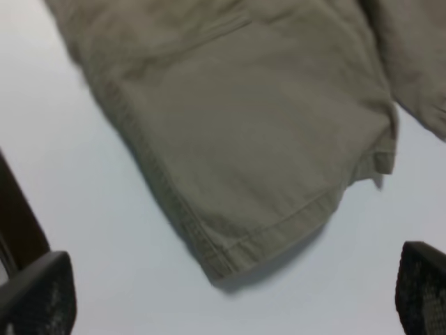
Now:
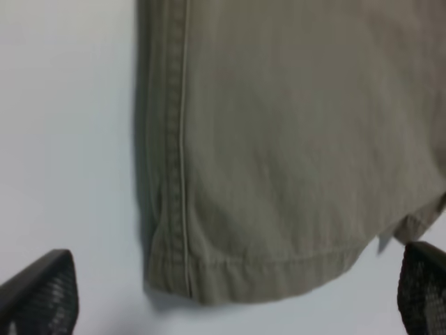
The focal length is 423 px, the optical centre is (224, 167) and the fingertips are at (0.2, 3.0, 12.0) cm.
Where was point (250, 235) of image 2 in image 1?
[244, 219]
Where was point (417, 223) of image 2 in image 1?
[384, 154]
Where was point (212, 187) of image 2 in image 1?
[207, 205]
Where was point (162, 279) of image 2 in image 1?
[214, 271]
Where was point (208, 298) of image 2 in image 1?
[240, 266]
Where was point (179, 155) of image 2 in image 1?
[178, 199]
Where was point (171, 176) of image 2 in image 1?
[181, 212]
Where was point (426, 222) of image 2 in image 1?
[391, 150]
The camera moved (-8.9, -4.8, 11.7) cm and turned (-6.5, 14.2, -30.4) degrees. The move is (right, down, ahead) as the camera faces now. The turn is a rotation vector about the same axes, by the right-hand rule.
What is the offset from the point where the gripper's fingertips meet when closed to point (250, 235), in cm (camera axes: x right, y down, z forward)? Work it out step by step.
In image 1: (244, 219)
Lens distortion: small
Corrected for the turn = (244, 219) rotated by (6.5, -14.2, 30.4) degrees = (126, 149)
Disparity in x = 126 − 250 = -124 px
Pixels from centre = 126 − 224 = -98 px
Depth = (focal length × move right − pixels from centre × move ahead) / disparity = (423 × (-8.9) − (-98) × 11.7) / (-124) = (-3764.7 − (-1146.6)) / (-124) = -2618.1 / (-124) = 21.1 cm
Right of the camera = (x − centre x) × depth / focal length = (250 − 224) × 21.1 / 423 = 1.3 cm
Down from the camera = (y − centre y) × depth / focal length = (235 − 167) × 21.1 / 423 = 3.4 cm
Offset = (right, down, depth) − fingertips = (1.3, 3.4, 21.1) − (0.2, 3.0, 12.0) = (1.1, 0.4, 9.1) cm
Between the fingers? no
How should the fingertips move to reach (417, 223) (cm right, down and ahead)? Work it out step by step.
In image 1: (384, 154)
Lens distortion: small
Corrected for the turn = (384, 154) rotated by (6.5, -14.2, 30.4) degrees = (275, 162)
Disparity in x = 275 − 417 = -142 px
Pixels from centre = 275 − 224 = 51 px
Depth = (focal length × move right − pixels from centre × move ahead) / disparity = (423 × (-8.9) − 51 × 11.7) / (-142) = (-3764.7 − 596.7) / (-142) = -4361.4 / (-142) = 30.7 cm
Right of the camera ≈ 13.8 cm
Down from the camera ≈ 4.0 cm
Offset = (right, down, depth) − fingertips = (13.8, 4.0, 30.7) − (0.2, 3.0, 12.0) = (13.6, 1.0, 18.7) cm
Between the fingers? no
